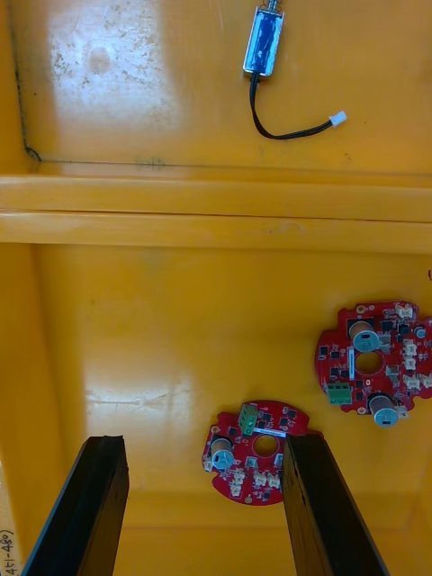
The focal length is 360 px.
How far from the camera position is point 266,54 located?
0.607 feet

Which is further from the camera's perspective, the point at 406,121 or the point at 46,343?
the point at 46,343

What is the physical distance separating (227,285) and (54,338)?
0.428 ft

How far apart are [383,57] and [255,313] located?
0.560 ft

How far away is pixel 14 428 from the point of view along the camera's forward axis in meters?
0.221

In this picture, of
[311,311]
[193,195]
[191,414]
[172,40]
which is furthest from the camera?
[191,414]

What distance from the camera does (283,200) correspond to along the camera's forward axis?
15.8 cm

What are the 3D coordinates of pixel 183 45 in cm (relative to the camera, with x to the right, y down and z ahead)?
(-1.4, -13.0, 19.5)

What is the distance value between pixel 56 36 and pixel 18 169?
0.076 m

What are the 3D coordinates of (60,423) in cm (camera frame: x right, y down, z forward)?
(-11.6, 11.4, 27.7)

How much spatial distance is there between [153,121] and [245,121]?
2.13 inches

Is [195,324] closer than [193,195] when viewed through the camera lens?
No

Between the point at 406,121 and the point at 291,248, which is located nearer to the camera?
the point at 291,248

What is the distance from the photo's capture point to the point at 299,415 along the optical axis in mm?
272

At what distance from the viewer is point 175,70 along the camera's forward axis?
0.199 m

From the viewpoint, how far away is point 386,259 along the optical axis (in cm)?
23.4

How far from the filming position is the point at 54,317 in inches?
9.80

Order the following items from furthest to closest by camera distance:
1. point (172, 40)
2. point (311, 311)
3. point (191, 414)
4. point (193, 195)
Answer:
point (191, 414) > point (311, 311) > point (172, 40) > point (193, 195)

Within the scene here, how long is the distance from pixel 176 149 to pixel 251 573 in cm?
33.8

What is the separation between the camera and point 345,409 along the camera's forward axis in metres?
0.266

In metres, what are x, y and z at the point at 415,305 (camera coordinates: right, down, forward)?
(0.137, 0.017, 0.232)

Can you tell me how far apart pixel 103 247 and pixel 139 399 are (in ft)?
0.393

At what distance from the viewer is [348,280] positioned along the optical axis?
0.785 feet
